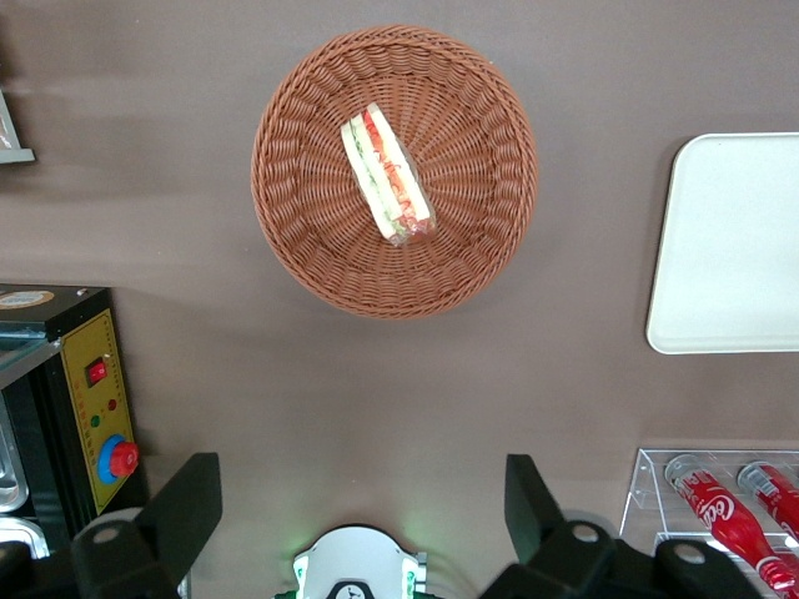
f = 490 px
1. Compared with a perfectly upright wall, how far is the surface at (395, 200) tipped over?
47 degrees
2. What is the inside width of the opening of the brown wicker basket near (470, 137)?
10.7 inches
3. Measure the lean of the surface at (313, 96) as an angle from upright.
28 degrees
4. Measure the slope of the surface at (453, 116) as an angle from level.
5 degrees
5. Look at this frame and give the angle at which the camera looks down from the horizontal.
71 degrees
